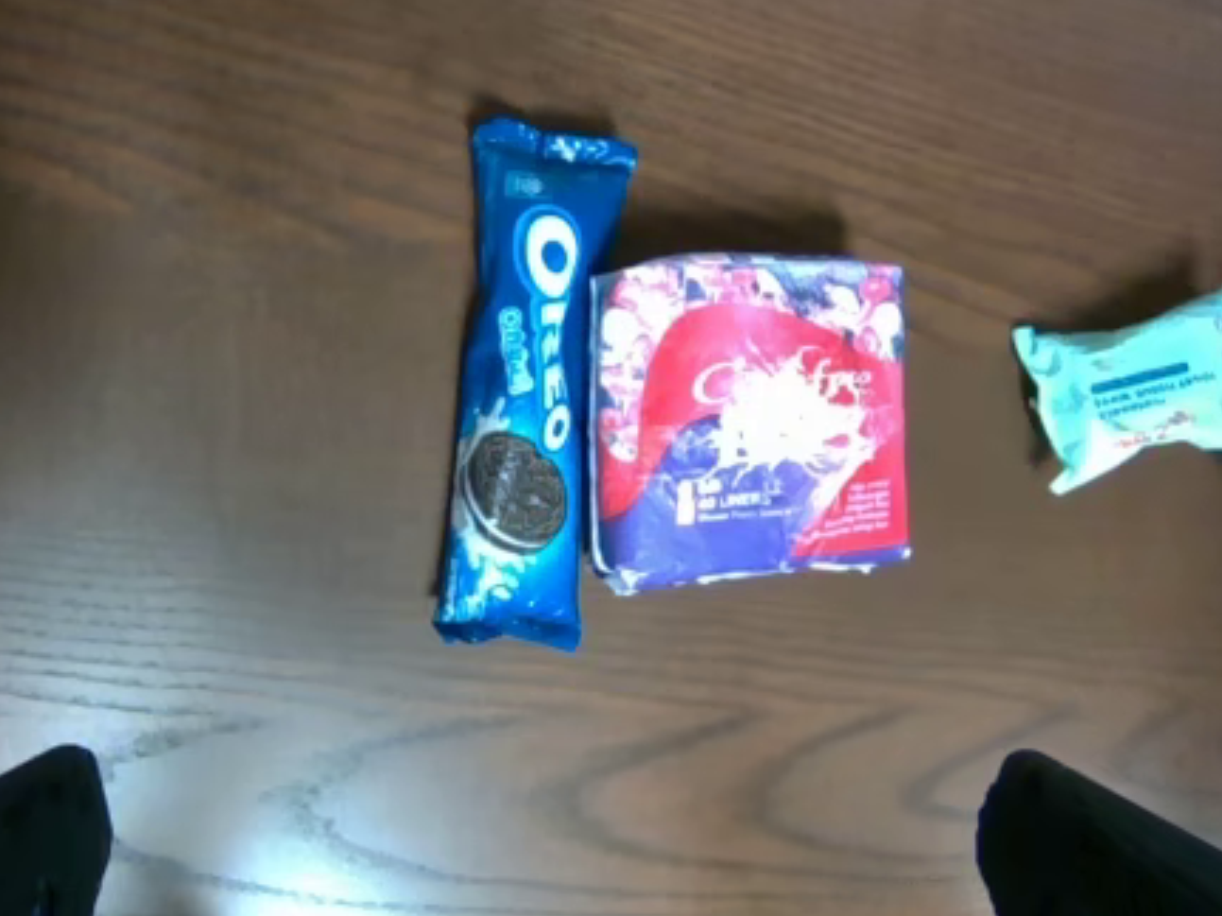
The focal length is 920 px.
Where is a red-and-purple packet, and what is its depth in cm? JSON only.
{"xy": [747, 344], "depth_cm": 33.7}
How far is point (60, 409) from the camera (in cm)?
31.6
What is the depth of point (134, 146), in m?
0.316
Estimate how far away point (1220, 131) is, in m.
0.485
